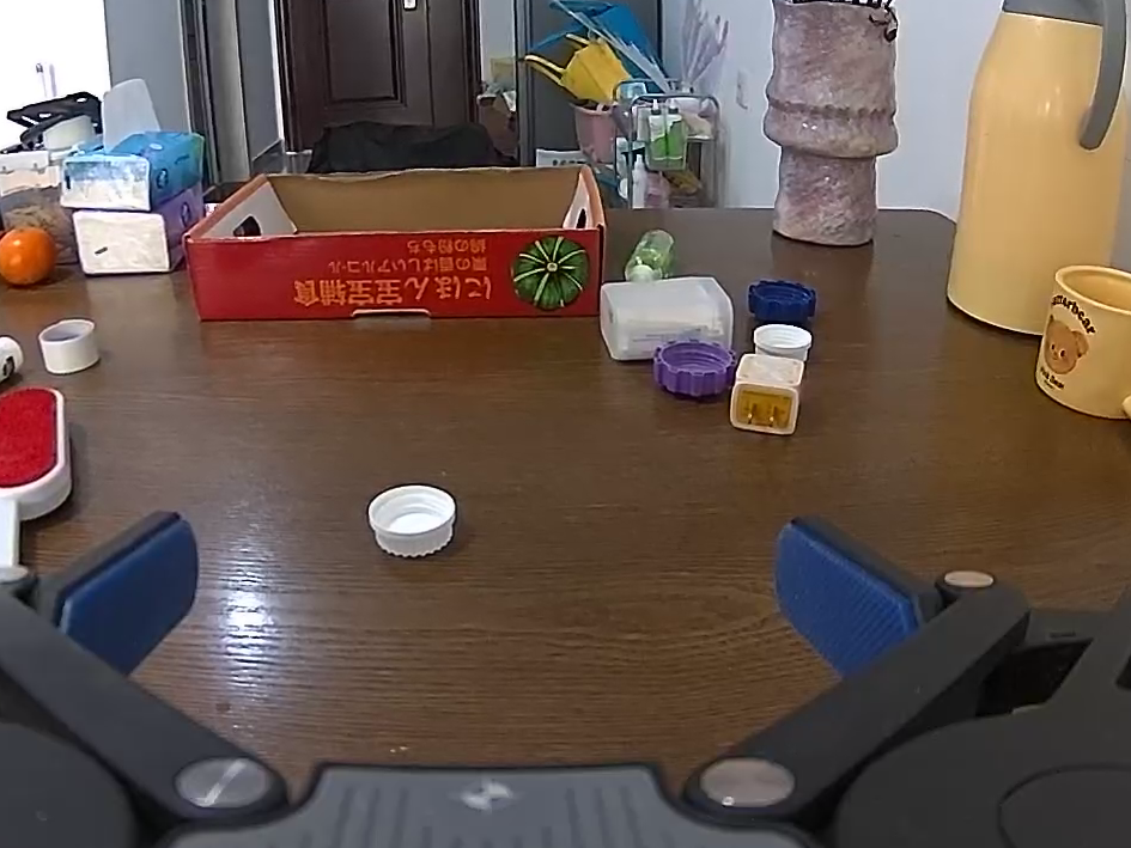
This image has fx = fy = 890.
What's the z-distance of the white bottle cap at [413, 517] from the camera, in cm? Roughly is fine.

It's 41cm away.

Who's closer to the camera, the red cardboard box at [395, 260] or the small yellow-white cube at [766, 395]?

It looks like the small yellow-white cube is nearer.

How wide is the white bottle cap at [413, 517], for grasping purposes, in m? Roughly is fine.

Best guess: 0.04m.

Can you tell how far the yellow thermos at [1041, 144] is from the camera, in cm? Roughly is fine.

The depth is 55cm.

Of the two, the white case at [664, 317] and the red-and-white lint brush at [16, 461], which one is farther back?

It would be the white case.

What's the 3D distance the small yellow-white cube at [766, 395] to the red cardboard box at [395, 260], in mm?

Roughly 295mm in a straight line.

